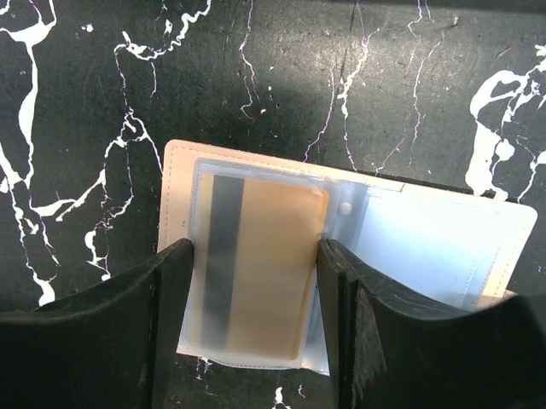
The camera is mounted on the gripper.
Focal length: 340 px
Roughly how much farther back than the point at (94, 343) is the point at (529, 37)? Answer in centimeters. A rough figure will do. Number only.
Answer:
6
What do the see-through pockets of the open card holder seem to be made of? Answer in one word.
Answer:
Plastic
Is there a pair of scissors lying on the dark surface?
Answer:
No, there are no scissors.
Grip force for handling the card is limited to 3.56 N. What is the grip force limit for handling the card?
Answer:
3.56 N
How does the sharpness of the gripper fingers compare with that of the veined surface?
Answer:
The gripper fingers look blurry, while the veined surface is sharper.
